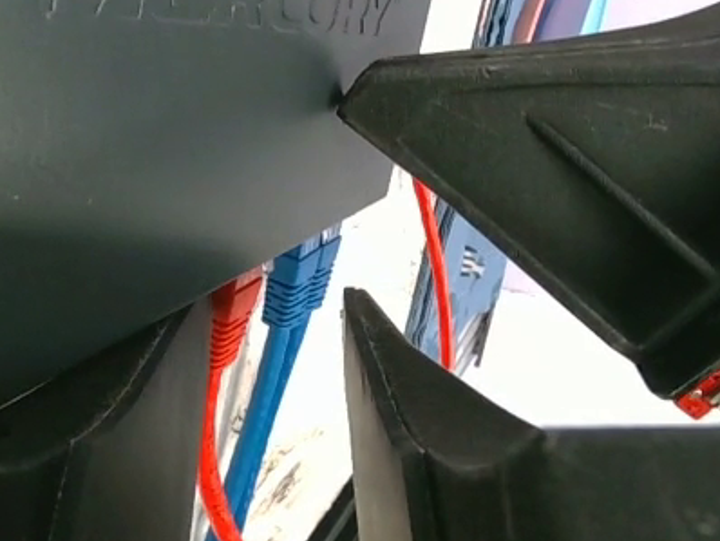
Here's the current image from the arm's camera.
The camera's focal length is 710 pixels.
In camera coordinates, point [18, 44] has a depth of 2.5 in.
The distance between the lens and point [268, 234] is 5.3 in.
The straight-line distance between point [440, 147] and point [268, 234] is 1.5 in.
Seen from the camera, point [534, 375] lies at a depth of 30.1 in.
